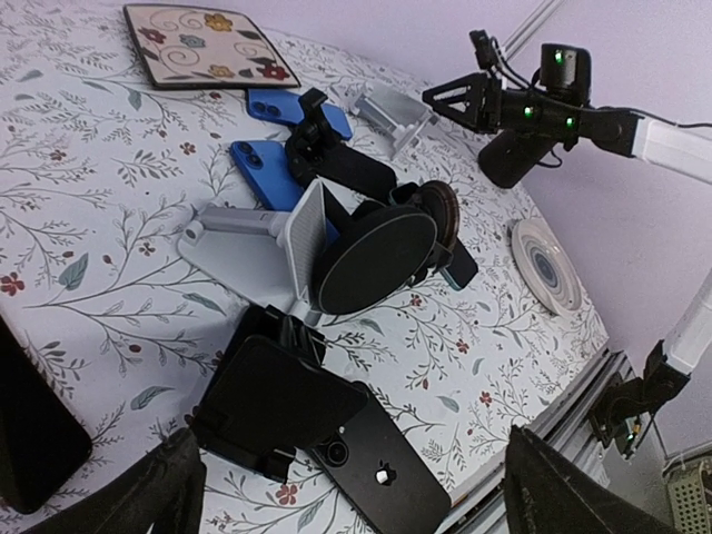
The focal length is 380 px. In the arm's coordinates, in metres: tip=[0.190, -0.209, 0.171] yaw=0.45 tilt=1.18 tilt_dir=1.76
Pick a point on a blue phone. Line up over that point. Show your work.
Blue phone: at (260, 160)
Where the gripper would land: (215, 477)
Gap right in the picture ≈ -0.017 m, ignoring height (the point only appears right of the landing spot because of the viewpoint)
Gap up in the picture ≈ 0.280 m
Picture right, in the arm's axes = (cos(yaw), sin(yaw)) = (cos(0.45), sin(0.45)) = (0.900, 0.435)
Picture up, in the arm's axes = (-sin(yaw), cos(yaw)) = (-0.435, 0.900)
Move = gap right × picture right + gap up × picture up = -0.017 × (0.900, 0.435) + 0.280 × (-0.435, 0.900) = (-0.137, 0.245) m
New position = tip + move = (0.190, -0.209) + (-0.137, 0.245) = (0.053, 0.036) m
Distance to move = √((-0.137)² + 0.245²) = 0.281 m
Lined up before moving (within 0.02 m)? 0.281 ≥ 0.02, so no
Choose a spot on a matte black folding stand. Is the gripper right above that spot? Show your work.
Matte black folding stand: at (270, 403)
Where the gripper would land: (215, 477)
Gap right in the picture ≈ 0.009 m
Gap up in the picture ≈ 0.039 m
Picture right, in the arm's axes = (cos(yaw), sin(yaw)) = (cos(0.45), sin(0.45)) = (0.900, 0.435)
Picture up, in the arm's axes = (-sin(yaw), cos(yaw)) = (-0.435, 0.900)
Move = gap right × picture right + gap up × picture up = 0.009 × (0.900, 0.435) + 0.039 × (-0.435, 0.900) = (-0.009, 0.039) m
New position = tip + move = (0.190, -0.209) + (-0.009, 0.039) = (0.181, -0.170) m
Distance to move = √((-0.009)² + 0.039²) = 0.040 m
Lined up (within 0.02 m)? 0.040 ≥ 0.02, so no
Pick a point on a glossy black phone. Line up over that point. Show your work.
Glossy black phone: at (46, 445)
Where the gripper would land: (215, 477)
Gap right in the picture ≈ -0.109 m
Gap up in the picture ≈ -0.009 m, ignoring height (the point only appears above the landing spot because of the viewpoint)
Picture right, in the arm's axes = (cos(yaw), sin(yaw)) = (cos(0.45), sin(0.45)) = (0.900, 0.435)
Picture up, in the arm's axes = (-sin(yaw), cos(yaw)) = (-0.435, 0.900)
Move = gap right × picture right + gap up × picture up = -0.109 × (0.900, 0.435) + (-0.009) × (-0.435, 0.900) = (-0.094, -0.056) m
New position = tip + move = (0.190, -0.209) + (-0.094, -0.056) = (0.096, -0.265) m
Distance to move = √((-0.094)² + (-0.056)²) = 0.109 m
Lined up before moving (within 0.02 m)? 0.109 ≥ 0.02, so no
